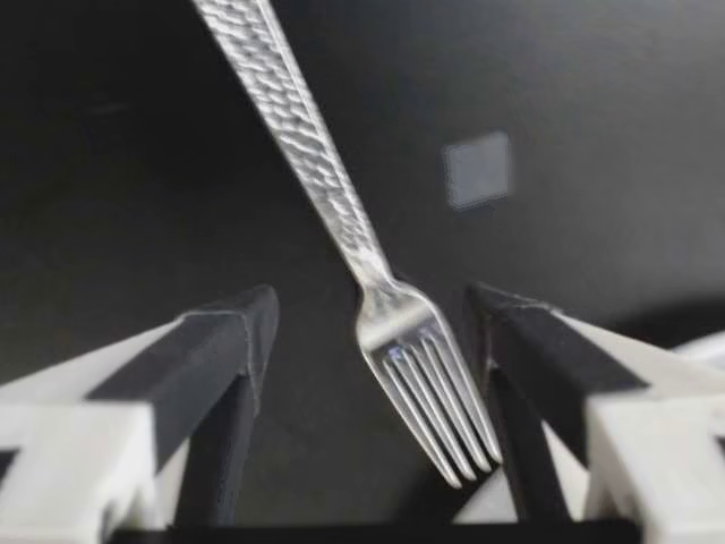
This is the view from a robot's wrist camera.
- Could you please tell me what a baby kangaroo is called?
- A baby kangaroo is called a joey.
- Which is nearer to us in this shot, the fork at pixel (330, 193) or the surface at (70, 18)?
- the surface at (70, 18)
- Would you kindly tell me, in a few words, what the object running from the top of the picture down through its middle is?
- A silver-coloured metal fork
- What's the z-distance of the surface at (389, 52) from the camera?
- 169 mm
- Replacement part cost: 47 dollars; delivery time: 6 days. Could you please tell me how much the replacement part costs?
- The replacement part costs 47 dollars.
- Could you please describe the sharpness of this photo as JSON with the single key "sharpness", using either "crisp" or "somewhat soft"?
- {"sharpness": "somewhat soft"}
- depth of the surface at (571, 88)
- 184 mm
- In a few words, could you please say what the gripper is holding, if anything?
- Nothing appears to be held
